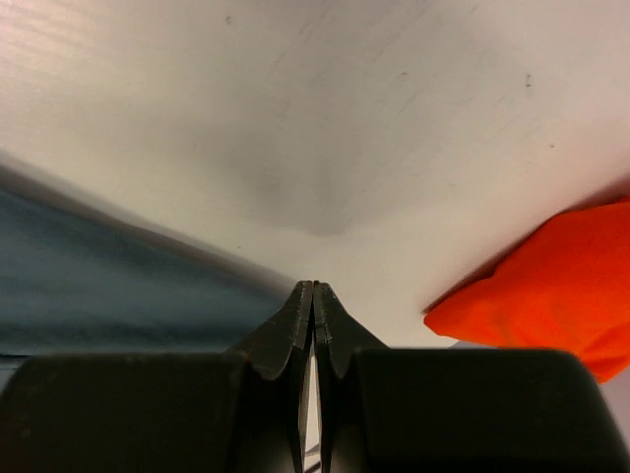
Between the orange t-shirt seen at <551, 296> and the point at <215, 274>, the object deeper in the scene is the orange t-shirt seen at <551, 296>.
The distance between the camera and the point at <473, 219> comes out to 0.20 m.
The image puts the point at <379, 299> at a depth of 0.24 m.
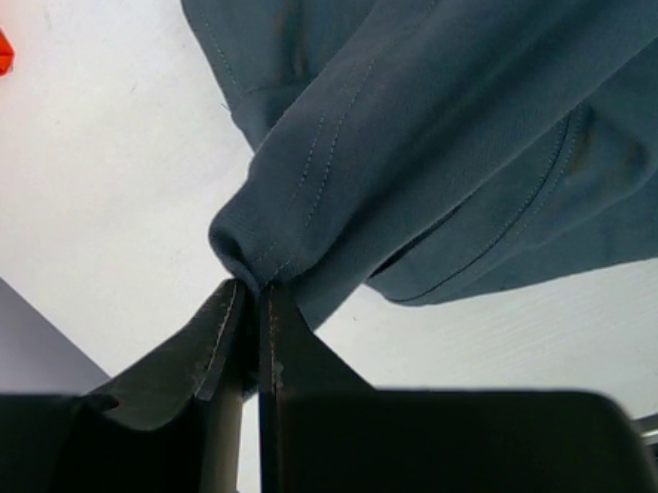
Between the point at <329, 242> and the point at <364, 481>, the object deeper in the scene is the point at <329, 242>.
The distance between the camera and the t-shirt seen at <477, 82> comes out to 0.15 m.
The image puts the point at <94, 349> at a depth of 0.42 m.
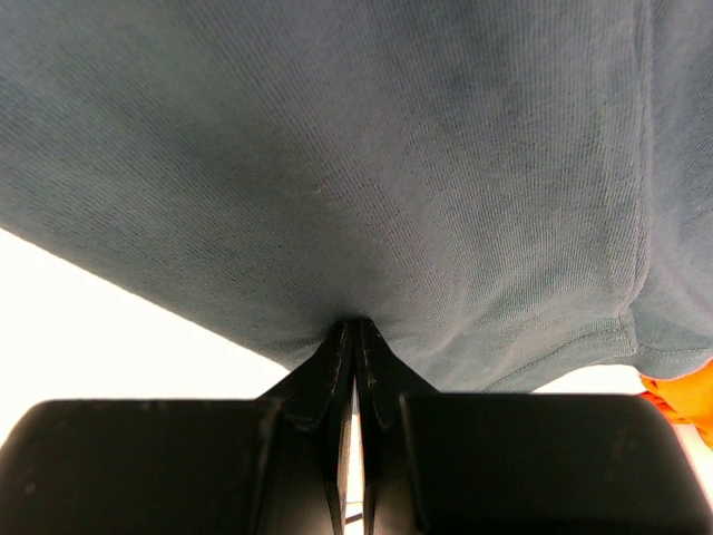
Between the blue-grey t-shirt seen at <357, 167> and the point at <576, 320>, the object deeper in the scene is the point at <576, 320>.
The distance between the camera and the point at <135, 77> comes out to 0.08 m.
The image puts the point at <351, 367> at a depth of 0.11 m.
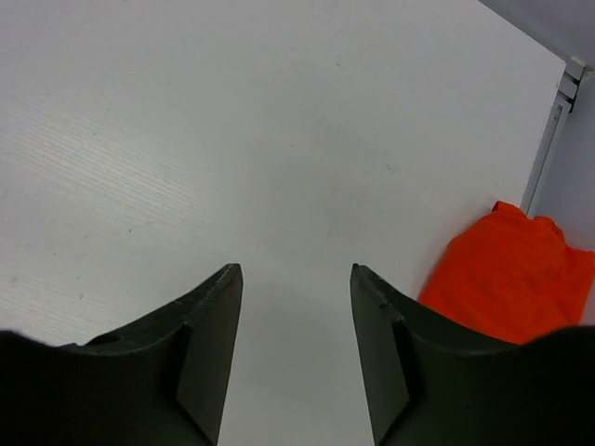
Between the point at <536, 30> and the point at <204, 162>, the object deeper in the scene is the point at <536, 30>.
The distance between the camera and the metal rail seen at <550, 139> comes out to 0.47 m.
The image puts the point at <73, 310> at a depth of 0.31 m.
